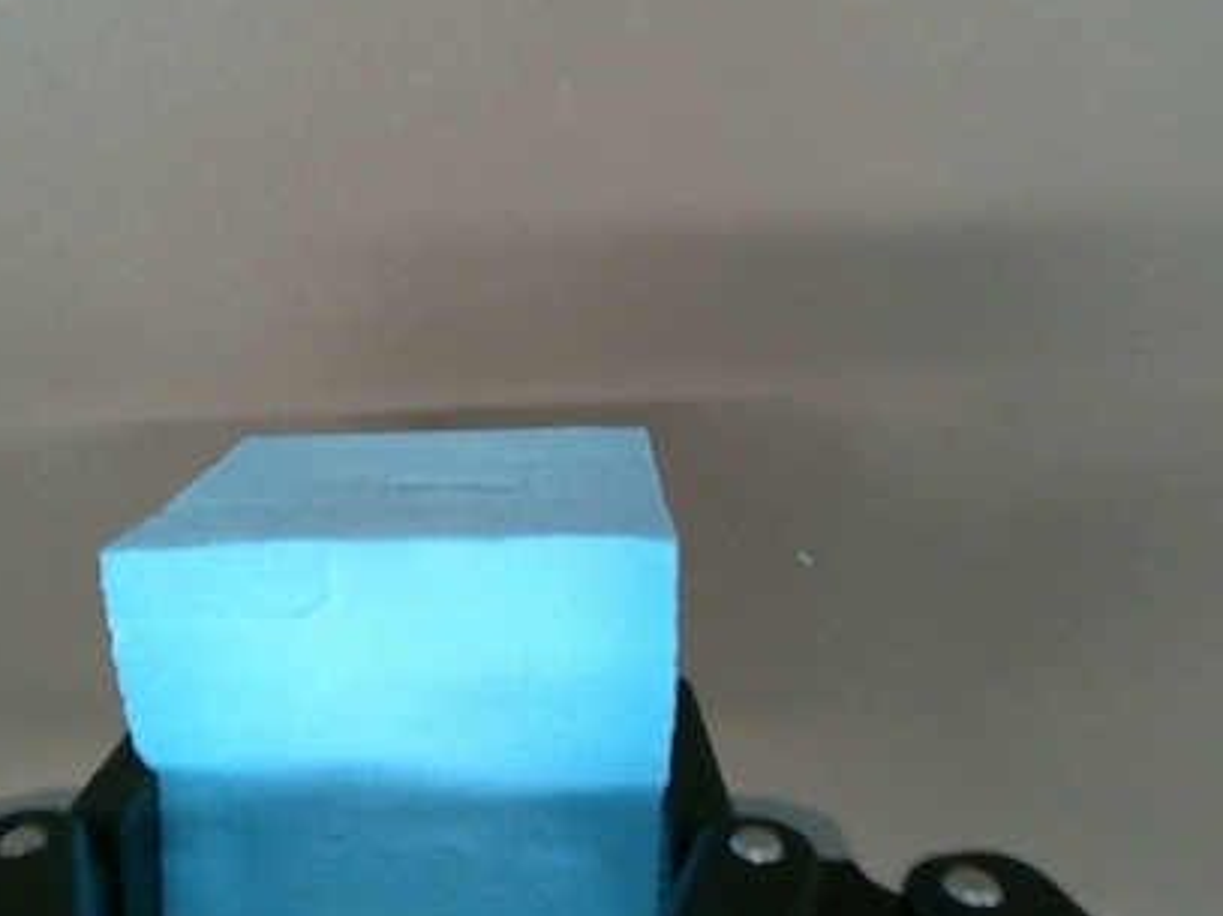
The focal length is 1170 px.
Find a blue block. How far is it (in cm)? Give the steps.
Pixel: (395, 644)
Endpoints: (130, 728), (671, 728)
Size in the image = 671 - 130 = 541 px
Physical size ~ 5.9 cm
Depth = focal length * physical size / size in the image = 1170 * 5.9 / 541 = 12.8 cm
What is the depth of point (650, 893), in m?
0.127
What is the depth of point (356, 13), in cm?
21.4
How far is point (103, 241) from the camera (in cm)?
22.0
